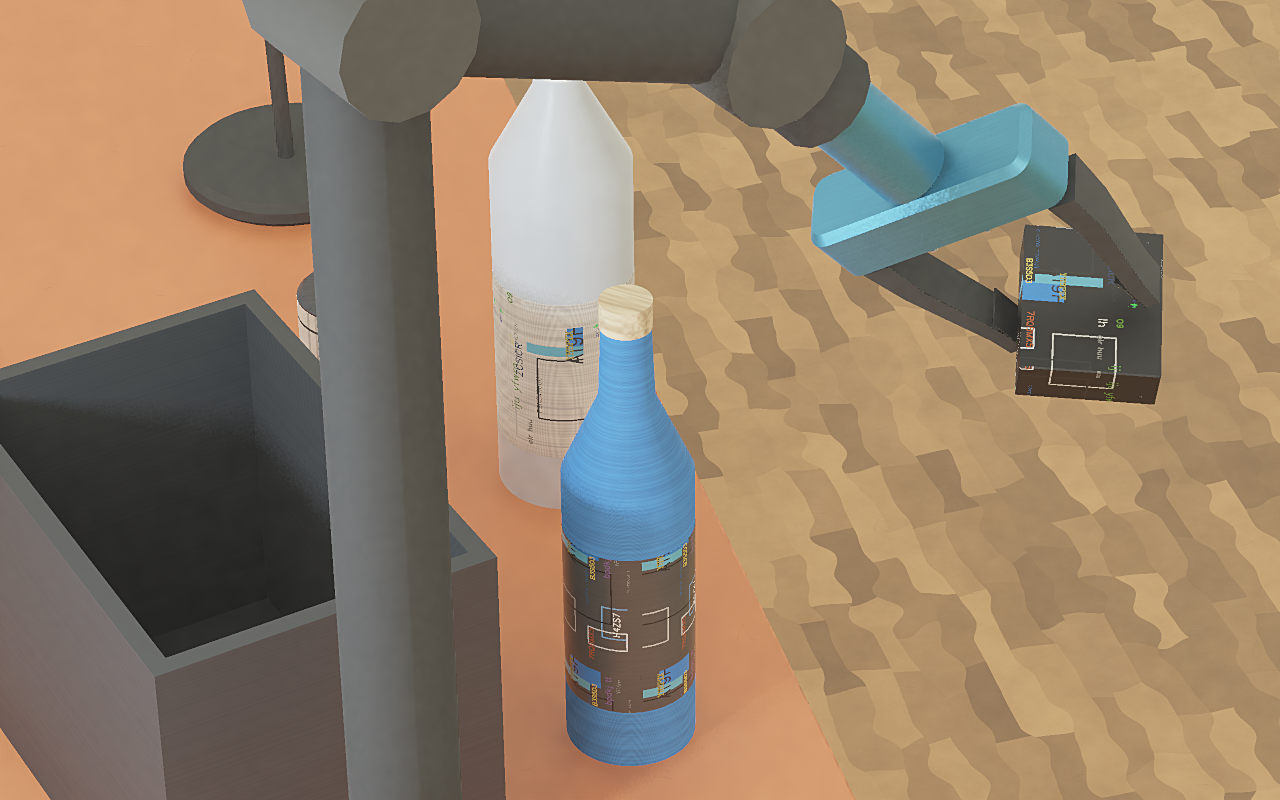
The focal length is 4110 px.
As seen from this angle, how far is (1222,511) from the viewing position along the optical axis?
4170 millimetres

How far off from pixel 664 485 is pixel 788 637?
1.734 metres

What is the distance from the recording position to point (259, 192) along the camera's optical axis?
9.426 feet

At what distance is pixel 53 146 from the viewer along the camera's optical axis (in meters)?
2.960

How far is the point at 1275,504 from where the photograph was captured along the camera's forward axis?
417.9 cm

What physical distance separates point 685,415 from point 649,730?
1.945 metres

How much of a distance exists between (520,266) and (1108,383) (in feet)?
1.590

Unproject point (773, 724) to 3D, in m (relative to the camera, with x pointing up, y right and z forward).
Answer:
(-0.191, 0.079, 2.422)

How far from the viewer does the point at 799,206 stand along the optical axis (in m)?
4.647

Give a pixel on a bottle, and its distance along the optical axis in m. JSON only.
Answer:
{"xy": [553, 273], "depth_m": 2.495}

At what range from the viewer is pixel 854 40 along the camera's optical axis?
4950 millimetres

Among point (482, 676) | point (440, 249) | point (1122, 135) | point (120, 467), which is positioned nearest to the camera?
point (482, 676)

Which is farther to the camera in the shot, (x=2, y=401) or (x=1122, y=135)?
(x=1122, y=135)

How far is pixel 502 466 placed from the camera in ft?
8.574

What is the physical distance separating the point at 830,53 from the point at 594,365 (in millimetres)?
604

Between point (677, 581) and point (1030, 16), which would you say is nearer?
point (677, 581)

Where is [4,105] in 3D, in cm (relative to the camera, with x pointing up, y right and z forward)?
(21.5, -46.5, 300.7)

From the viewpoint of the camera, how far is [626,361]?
225.6 cm
